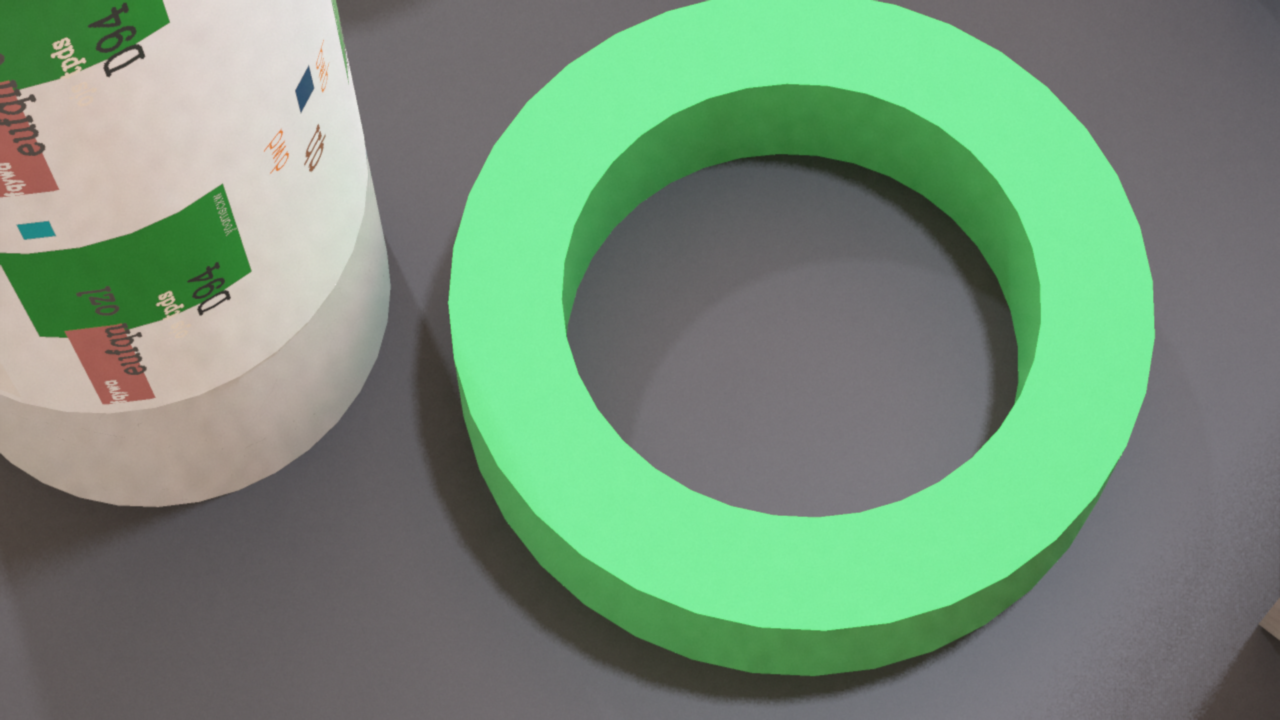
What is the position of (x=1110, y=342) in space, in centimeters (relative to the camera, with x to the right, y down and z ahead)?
(7.4, -0.3, 37.7)

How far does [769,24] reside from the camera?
400 millimetres

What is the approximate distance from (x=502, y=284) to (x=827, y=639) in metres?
0.08

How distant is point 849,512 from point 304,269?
0.10 meters

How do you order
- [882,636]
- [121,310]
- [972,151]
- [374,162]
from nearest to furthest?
1. [121,310]
2. [882,636]
3. [972,151]
4. [374,162]

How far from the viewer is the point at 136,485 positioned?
382mm

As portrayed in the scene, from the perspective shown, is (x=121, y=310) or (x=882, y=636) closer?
(x=121, y=310)

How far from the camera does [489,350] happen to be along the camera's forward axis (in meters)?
0.38

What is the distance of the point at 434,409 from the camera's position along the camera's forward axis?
39.8 cm

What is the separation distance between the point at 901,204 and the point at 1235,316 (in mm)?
59

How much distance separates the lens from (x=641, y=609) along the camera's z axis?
1.209ft

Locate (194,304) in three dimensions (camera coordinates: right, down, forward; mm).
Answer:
(-61, -8, 331)

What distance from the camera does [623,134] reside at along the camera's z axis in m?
0.39

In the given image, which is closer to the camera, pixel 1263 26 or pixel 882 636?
pixel 882 636

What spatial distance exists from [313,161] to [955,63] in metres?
0.12

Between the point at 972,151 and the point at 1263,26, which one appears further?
the point at 1263,26

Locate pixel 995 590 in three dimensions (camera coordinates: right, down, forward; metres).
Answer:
(0.054, 0.035, 0.366)

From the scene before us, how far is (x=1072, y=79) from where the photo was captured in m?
0.42

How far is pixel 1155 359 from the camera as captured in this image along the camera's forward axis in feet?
1.32

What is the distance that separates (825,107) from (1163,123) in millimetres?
63

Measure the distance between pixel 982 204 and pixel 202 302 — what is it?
13.6cm

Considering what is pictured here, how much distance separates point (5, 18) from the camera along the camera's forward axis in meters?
0.26

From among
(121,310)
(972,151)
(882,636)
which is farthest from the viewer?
(972,151)
